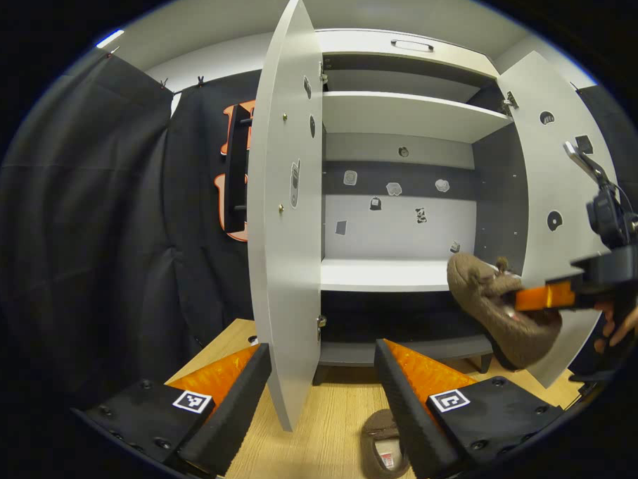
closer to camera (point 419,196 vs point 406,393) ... point 406,393
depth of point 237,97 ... 81.1cm
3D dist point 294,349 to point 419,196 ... 61.8cm
